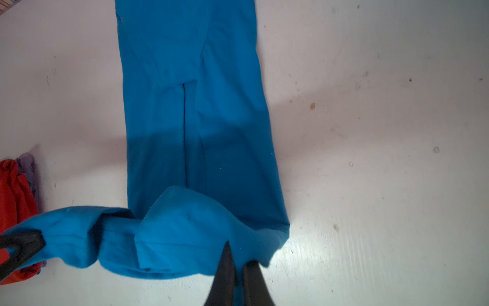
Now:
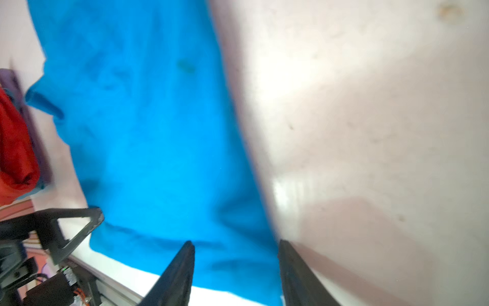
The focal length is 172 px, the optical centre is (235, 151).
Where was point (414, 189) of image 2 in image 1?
[335, 275]
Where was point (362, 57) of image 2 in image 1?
[316, 230]
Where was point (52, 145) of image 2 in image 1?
hidden
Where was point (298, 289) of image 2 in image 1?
on the gripper
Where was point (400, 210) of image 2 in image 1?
[332, 283]
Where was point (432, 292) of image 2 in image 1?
out of view
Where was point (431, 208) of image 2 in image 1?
[340, 282]
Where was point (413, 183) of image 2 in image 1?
[334, 273]
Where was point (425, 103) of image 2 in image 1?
[334, 248]
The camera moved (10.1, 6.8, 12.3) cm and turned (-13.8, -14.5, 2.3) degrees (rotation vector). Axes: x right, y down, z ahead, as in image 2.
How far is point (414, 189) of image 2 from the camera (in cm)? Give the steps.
Same point in image 1: (335, 275)
Lens distortion: small, but non-square pixels can throw off triangulation
Estimated depth ~ 6.6 cm
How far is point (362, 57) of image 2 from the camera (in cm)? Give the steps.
Same point in image 1: (316, 230)
Lens distortion: small, but non-square pixels can throw off triangulation
Estimated depth ~ 6.5 cm
